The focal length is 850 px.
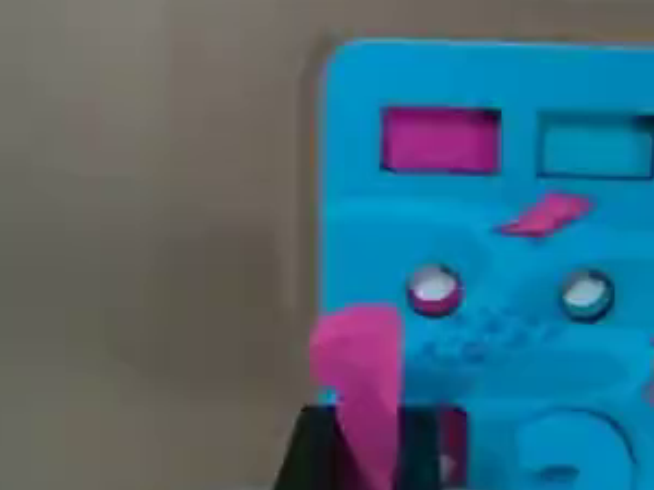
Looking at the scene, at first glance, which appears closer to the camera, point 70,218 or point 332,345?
point 332,345

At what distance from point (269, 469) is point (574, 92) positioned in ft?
0.37

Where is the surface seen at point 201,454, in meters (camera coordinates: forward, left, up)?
(0.208, 0.029, -0.049)

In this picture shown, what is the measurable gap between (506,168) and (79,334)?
105 mm

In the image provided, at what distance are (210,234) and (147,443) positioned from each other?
5.4 centimetres

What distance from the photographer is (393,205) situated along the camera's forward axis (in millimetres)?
183

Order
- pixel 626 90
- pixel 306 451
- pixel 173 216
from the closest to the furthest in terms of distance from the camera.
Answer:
pixel 306 451
pixel 626 90
pixel 173 216

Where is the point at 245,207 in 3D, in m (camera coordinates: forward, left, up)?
(0.192, 0.018, 0.009)

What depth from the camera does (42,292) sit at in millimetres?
202

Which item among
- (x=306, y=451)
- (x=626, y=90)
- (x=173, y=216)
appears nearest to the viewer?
(x=306, y=451)

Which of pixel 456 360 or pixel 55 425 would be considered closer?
pixel 456 360

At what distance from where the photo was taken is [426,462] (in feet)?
0.42

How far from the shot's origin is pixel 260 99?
0.607 feet

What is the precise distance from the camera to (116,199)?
194mm

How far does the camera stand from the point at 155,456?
0.688 ft

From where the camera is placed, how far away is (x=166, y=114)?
188 millimetres

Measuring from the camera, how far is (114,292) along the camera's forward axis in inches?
7.88

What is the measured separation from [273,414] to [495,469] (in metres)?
0.05

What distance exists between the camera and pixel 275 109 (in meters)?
0.18

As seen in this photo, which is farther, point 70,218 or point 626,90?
point 70,218

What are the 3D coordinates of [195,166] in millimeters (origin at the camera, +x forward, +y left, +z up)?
(191, 29, 18)

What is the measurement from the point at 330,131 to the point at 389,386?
0.06m
